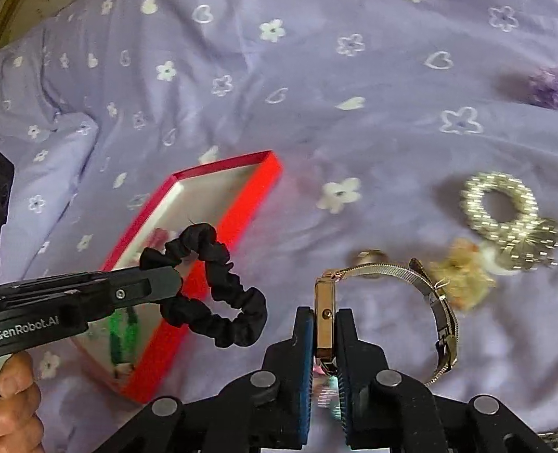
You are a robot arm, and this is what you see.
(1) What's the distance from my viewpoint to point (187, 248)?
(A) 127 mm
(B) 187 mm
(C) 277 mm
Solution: (B)
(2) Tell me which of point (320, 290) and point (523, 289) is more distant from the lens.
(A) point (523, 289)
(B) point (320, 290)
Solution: (A)
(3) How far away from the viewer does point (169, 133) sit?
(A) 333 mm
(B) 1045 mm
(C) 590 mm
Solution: (C)
